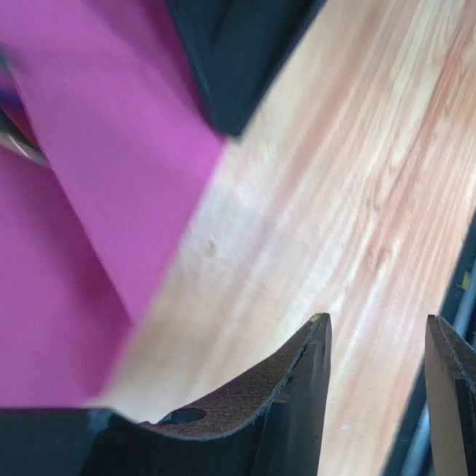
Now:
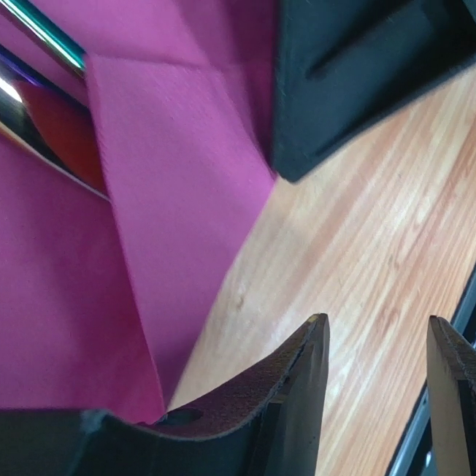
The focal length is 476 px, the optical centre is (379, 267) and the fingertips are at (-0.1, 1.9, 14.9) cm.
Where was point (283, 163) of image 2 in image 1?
[221, 119]
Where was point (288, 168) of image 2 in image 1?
[227, 123]
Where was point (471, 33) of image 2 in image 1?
out of view
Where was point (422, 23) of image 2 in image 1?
out of view
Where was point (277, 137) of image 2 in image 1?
[208, 93]
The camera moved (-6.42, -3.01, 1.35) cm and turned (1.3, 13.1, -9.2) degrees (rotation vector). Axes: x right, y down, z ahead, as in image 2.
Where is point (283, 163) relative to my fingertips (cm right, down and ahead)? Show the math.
Same point in image 1: (221, 119)
Lens distortion: small
Corrected for the turn = (221, 119) rotated by (-1.3, -13.1, 9.2) degrees = (119, 81)
Shift in x = 119 − 283 = -164 px
Pixels from centre = 119 − 379 = -260 px
Depth = (focal length × move right − pixels from centre × move ahead) ÷ shift = (476 × (-6.42) − (-260) × 1.35) ÷ (-164) = (-3055.92 − (-351)) ÷ (-164) = -2704.92 ÷ (-164) = 16.5 cm
Right of the camera = (x − centre x) × depth ÷ focal length = (283 − 379) × 16.5 ÷ 476 = -3.3 cm
Down from the camera = (y − centre y) × depth ÷ focal length = (163 − 267) × 16.5 ÷ 476 = -3.6 cm
Offset = (right, down, depth) − fingertips = (-3.3, -3.6, 16.5) − (-0.1, 1.9, 14.9) = (-3.2, -5.5, 1.6) cm
Between the fingers? no
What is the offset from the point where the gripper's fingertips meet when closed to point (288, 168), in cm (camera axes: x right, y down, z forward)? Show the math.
Same point in image 1: (227, 123)
Lens distortion: small
Corrected for the turn = (227, 123) rotated by (-1.3, -13.1, 9.2) degrees = (125, 87)
Shift in x = 125 − 288 = -163 px
Pixels from centre = 125 − 379 = -254 px
Depth = (focal length × move right − pixels from centre × move ahead) ÷ shift = (476 × (-6.42) − (-254) × 1.35) ÷ (-163) = (-3055.92 − (-342.9)) ÷ (-163) = -2713.02 ÷ (-163) = 16.6 cm
Right of the camera = (x − centre x) × depth ÷ focal length = (288 − 379) × 16.6 ÷ 476 = -3.2 cm
Down from the camera = (y − centre y) × depth ÷ focal length = (168 − 267) × 16.6 ÷ 476 = -3.5 cm
Offset = (right, down, depth) − fingertips = (-3.2, -3.5, 16.6) − (-0.1, 1.9, 14.9) = (-3.1, -5.4, 1.7) cm
Between the fingers? no
